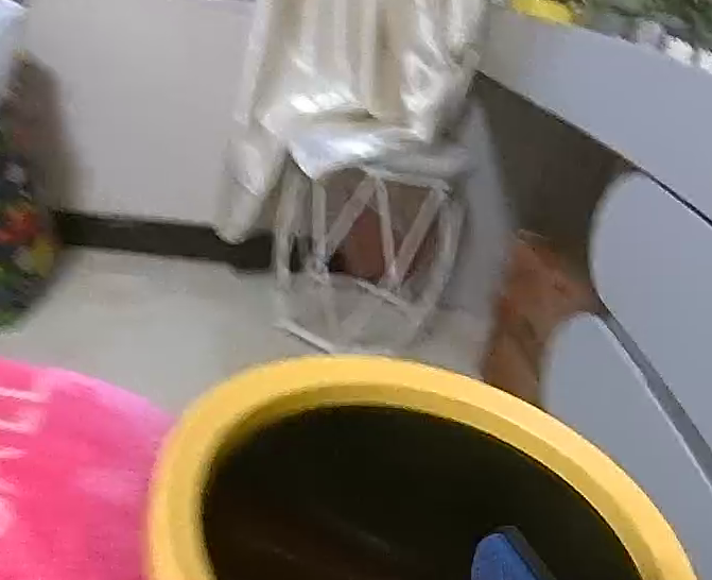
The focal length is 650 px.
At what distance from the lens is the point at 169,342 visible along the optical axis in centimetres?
125.4

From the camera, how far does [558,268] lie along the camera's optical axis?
3.915 ft

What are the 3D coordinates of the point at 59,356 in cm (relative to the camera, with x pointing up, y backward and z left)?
(-11.9, -113.2, 55.1)

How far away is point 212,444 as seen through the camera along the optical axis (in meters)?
0.276

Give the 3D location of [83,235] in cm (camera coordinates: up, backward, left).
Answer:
(14.1, -146.7, 64.4)

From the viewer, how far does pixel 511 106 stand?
1404mm

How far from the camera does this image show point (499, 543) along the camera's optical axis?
105mm

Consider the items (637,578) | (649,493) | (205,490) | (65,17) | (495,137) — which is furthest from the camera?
(495,137)

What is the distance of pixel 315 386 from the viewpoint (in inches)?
13.73

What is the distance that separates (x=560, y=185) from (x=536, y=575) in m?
1.520

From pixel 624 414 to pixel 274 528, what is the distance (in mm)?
510

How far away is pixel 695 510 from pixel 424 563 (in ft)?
1.090

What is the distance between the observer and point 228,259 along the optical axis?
154.3 cm

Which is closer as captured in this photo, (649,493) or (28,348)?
(649,493)

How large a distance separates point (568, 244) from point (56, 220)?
1160 mm

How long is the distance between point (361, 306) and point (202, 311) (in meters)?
0.352

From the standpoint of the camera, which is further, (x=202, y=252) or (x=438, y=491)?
(x=202, y=252)

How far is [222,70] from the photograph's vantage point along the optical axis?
1327mm

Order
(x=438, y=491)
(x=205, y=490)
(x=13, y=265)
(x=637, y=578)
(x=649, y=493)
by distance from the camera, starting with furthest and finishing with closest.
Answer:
(x=13, y=265) > (x=649, y=493) > (x=438, y=491) > (x=637, y=578) > (x=205, y=490)

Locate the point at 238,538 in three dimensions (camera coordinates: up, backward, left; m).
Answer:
(-0.139, -0.344, 0.063)

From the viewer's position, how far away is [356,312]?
143.6 cm

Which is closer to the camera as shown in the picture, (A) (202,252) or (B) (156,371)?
(B) (156,371)

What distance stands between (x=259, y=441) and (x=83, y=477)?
3.56 inches
